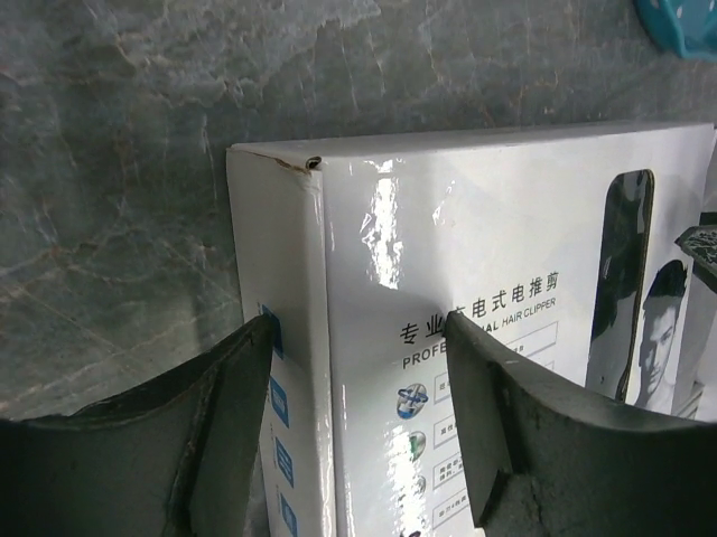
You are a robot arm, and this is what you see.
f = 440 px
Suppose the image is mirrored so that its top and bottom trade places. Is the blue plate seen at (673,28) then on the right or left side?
right

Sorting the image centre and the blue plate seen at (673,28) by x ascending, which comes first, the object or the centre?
the centre

